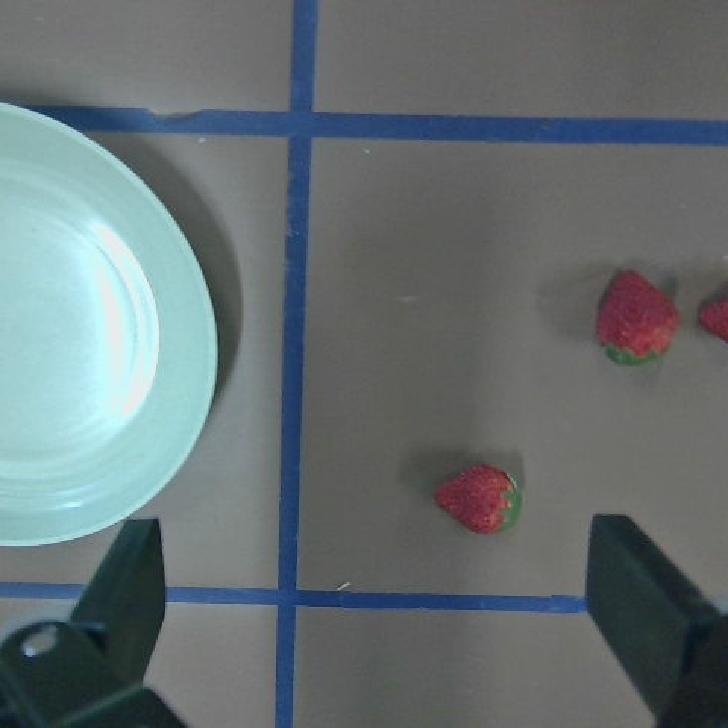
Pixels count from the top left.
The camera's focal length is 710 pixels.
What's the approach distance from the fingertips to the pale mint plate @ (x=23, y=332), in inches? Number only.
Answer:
6
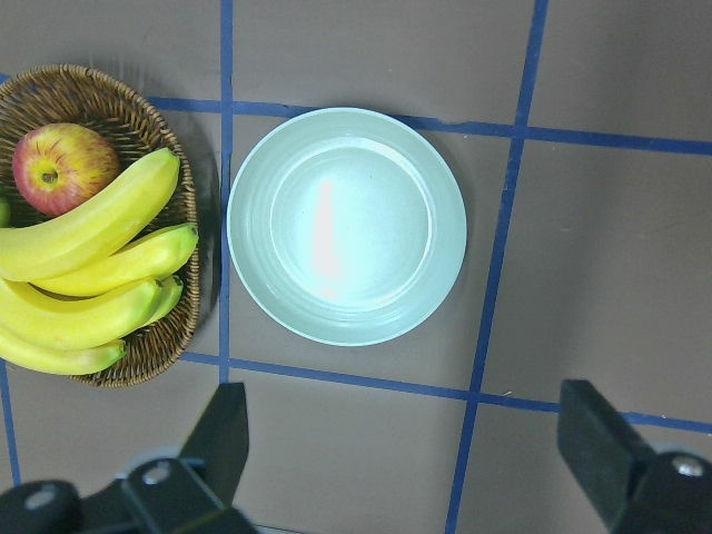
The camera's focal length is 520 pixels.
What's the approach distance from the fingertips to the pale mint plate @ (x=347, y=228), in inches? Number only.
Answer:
11
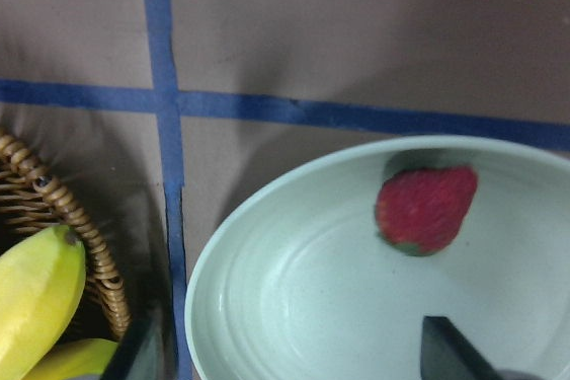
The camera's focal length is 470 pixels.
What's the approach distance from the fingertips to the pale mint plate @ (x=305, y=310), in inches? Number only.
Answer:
2
